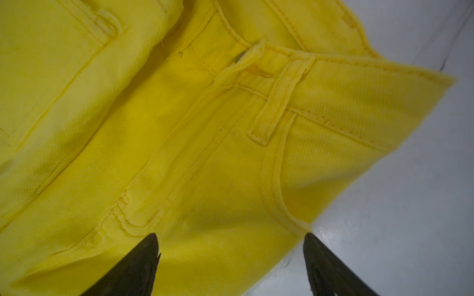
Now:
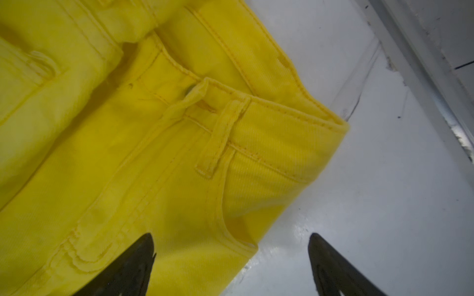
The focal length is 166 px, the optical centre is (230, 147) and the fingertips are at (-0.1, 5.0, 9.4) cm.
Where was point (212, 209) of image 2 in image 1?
[268, 178]
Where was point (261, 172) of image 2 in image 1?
[329, 137]
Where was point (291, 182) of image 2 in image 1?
[368, 149]
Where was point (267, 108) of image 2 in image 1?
[339, 63]
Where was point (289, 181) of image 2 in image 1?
[364, 148]
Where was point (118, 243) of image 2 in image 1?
[164, 210]
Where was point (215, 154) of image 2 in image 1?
[274, 118]
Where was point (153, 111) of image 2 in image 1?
[200, 81]
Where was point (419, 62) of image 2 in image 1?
out of view
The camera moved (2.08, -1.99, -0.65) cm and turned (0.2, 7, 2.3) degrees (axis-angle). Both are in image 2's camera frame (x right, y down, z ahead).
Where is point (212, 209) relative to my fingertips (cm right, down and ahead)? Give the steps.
Match in image 1: (268, 178)
Lens distortion: small
Without the rotation = (268, 178) rotated by (-0.2, -7, -2.3) degrees = (248, 177)
Shift in x = 248 - 212 = 36 px
Pixels from centre = 248 - 230 = 18 px
Depth = (focal length × move right - pixels from centre × move ahead) / shift = (166 × 2.08 - 18 × (-0.65)) / 36 = (345.28 - (-11.7)) / 36 = 356.98 / 36 = 9.9 cm
Right of the camera ≈ -1.1 cm
Down from the camera ≈ 3.5 cm
From the fingertips = (right, down, depth) - fingertips = (-1.1, 3.5, 9.9) - (-0.1, 5.0, 9.4) = (-1.0, -1.5, 0.5) cm
Between the fingers? maybe
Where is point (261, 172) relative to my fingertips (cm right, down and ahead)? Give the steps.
Match in image 1: (329, 137)
Lens distortion: small
Without the rotation = (329, 137) rotated by (-0.2, -7, -2.3) degrees = (303, 135)
Shift in x = 303 - 261 = 42 px
Pixels from centre = 303 - 230 = 73 px
Depth = (focal length × move right - pixels from centre × move ahead) / shift = (166 × 2.08 - 73 × (-0.65)) / 42 = (345.28 - (-47.45)) / 42 = 392.73 / 42 = 9.4 cm
Right of the camera = (x - centre x) × depth / focal length = (261 - 230) × 9.4 / 166 = 1.8 cm
Down from the camera = (y - centre y) × depth / focal length = (172 - 147) × 9.4 / 166 = 1.4 cm
From the fingertips = (right, down, depth) - fingertips = (1.8, 1.4, 9.4) - (-0.1, 5.0, 9.4) = (1.9, -3.6, 0.0) cm
Between the fingers? no
